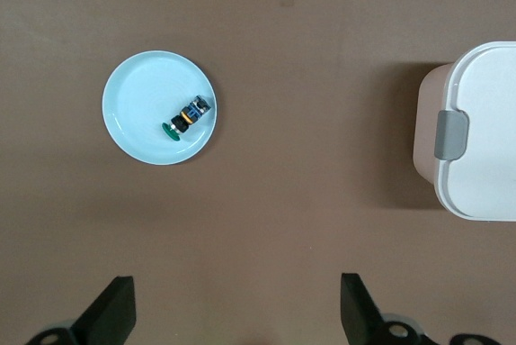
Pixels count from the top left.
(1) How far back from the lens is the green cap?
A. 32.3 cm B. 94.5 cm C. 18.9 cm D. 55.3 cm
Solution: D. 55.3 cm
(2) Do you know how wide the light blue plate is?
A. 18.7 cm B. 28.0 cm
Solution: A. 18.7 cm
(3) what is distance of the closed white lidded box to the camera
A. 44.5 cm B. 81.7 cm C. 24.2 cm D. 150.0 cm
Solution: A. 44.5 cm
